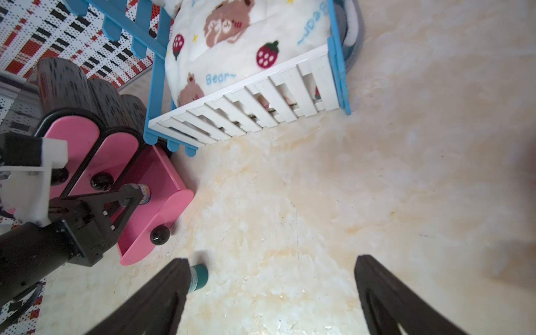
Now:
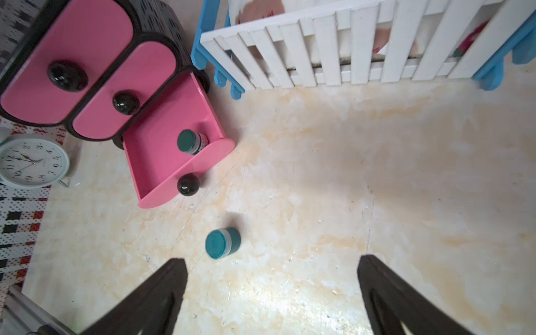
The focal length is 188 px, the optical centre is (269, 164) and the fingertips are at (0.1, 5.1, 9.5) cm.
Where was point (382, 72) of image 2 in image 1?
[282, 116]
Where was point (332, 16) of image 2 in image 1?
[223, 98]
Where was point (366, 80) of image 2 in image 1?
[277, 123]
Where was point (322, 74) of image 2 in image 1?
[243, 126]
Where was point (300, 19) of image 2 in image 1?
[205, 102]
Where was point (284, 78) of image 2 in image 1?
[220, 134]
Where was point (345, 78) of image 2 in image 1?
[262, 124]
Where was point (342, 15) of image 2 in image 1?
[229, 95]
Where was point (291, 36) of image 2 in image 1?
[206, 112]
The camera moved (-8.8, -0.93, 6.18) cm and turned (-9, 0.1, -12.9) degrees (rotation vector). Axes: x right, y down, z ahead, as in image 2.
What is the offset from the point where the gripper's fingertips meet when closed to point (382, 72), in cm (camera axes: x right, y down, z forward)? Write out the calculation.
In image 1: (282, 116)
Lens distortion: small
With the camera's turn undone = (282, 116) rotated by (9, -0.1, 12.9) degrees = (297, 88)
Shift in x = 297 - 382 = -85 px
Pixels from centre = 297 - 269 = 28 px
Depth = (focal length * move right - pixels from centre * move ahead) / shift = (188 * (-8.8) - 28 * 6.18) / (-85) = (-1654.4 - 173.04) / (-85) = -1827.44 / (-85) = 21.5 cm
Right of the camera ~ 13.0 cm
Down from the camera ~ -9.8 cm
From the fingertips = (right, down, depth) - fingertips = (13.0, -9.8, 21.5) - (0.1, 5.1, 9.5) = (12.9, -14.9, 12.0) cm
Between the fingers? no
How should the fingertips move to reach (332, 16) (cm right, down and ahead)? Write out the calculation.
In image 1: (223, 98)
Lens distortion: small
With the camera's turn undone = (223, 98) rotated by (9, -0.1, 12.9) degrees = (240, 53)
Shift in x = 240 - 332 = -92 px
Pixels from centre = 240 - 269 = -29 px
Depth = (focal length * move right - pixels from centre * move ahead) / shift = (188 * (-8.8) - (-29) * 6.18) / (-92) = (-1654.4 - (-179.22)) / (-92) = -1475.18 / (-92) = 16.0 cm
Right of the camera ~ 5.4 cm
Down from the camera ~ -11.8 cm
From the fingertips = (right, down, depth) - fingertips = (5.4, -11.8, 16.0) - (0.1, 5.1, 9.5) = (5.3, -16.9, 6.5) cm
Between the fingers? no
